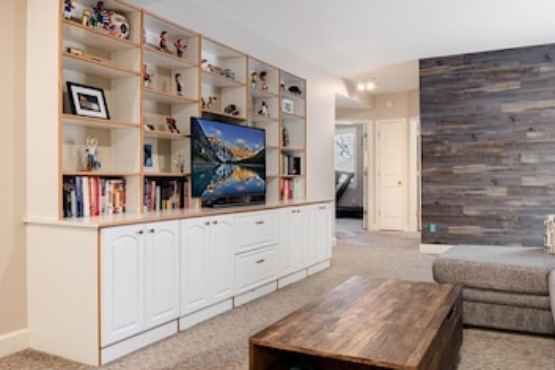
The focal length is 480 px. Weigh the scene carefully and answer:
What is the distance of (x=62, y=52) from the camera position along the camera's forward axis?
2748mm

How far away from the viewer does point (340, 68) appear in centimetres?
662

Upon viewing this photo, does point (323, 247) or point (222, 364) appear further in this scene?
point (323, 247)

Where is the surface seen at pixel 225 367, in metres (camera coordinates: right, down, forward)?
(-0.28, 0.97, 2.53)

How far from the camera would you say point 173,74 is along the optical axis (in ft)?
12.8

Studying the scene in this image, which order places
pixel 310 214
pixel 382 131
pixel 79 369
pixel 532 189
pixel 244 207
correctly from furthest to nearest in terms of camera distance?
1. pixel 382 131
2. pixel 532 189
3. pixel 310 214
4. pixel 244 207
5. pixel 79 369

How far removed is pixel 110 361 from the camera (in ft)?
8.59

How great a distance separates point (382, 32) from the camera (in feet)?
16.5

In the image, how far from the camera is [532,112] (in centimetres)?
575

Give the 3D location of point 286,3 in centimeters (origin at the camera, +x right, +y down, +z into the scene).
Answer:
(8, -158, 417)

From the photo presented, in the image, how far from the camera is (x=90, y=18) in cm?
302

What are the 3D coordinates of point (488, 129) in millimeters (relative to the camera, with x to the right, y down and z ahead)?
(2618, -685, 5954)

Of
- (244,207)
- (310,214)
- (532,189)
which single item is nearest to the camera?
(244,207)

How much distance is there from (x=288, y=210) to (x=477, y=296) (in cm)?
186

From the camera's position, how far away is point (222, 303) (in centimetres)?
354

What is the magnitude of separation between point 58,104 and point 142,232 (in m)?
0.87

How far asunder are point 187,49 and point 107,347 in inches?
93.6

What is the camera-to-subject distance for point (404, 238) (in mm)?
7759

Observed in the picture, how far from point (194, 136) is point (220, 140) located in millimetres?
296

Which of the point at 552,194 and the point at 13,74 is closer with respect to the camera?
the point at 13,74

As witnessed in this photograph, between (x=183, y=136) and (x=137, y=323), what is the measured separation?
156cm

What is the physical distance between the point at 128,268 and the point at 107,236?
0.82 feet
